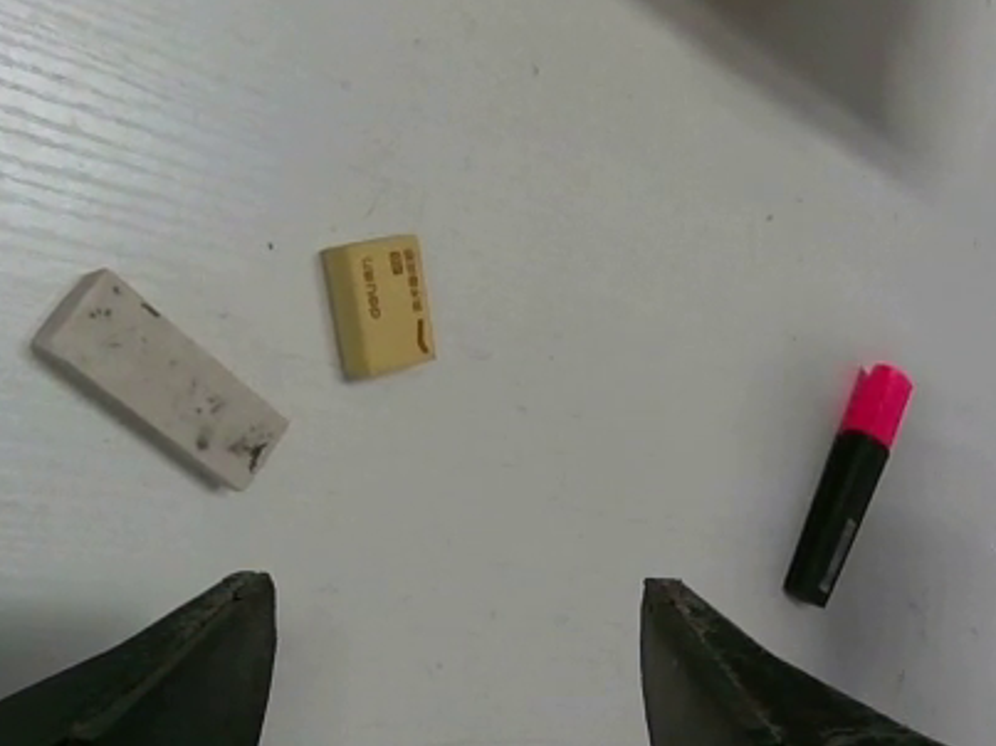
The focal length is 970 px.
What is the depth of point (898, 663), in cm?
48.4
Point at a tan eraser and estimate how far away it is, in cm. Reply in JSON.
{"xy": [379, 302], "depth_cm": 23.8}
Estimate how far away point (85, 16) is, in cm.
19.6
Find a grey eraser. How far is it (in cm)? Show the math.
Location: (161, 374)
Endpoints: (60, 302), (269, 456)
Size in the image = √((269 − 60)² + (456 − 302)²) = 260 px
Actual size ≈ 5.5 cm
Distance from the camera = focal length × actual size ÷ size in the image = 970 × 5.5 ÷ 260 = 20.5 cm
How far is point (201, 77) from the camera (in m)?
0.21
